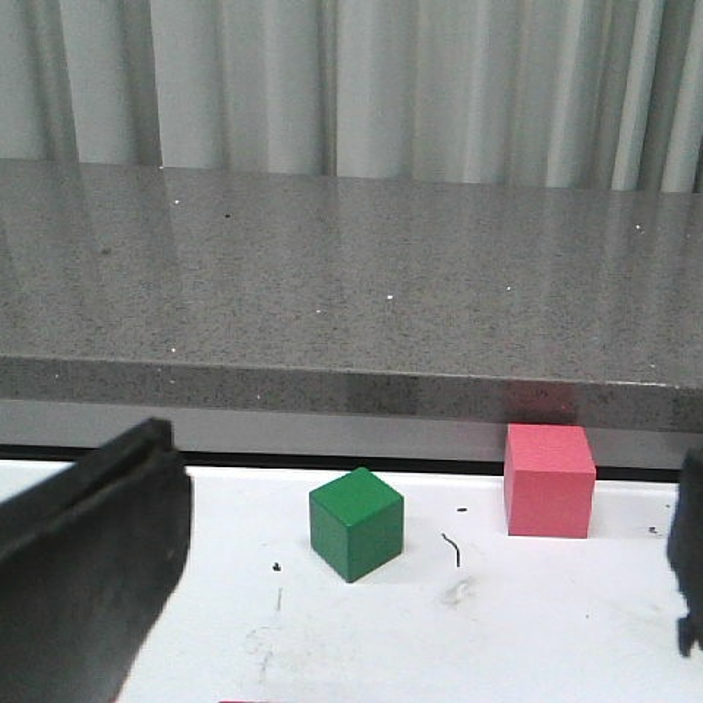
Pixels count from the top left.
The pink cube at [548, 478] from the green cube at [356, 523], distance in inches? The straight-line distance between the pink cube at [548, 478] and the green cube at [356, 523] is 5.5 in.
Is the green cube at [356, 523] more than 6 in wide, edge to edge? no
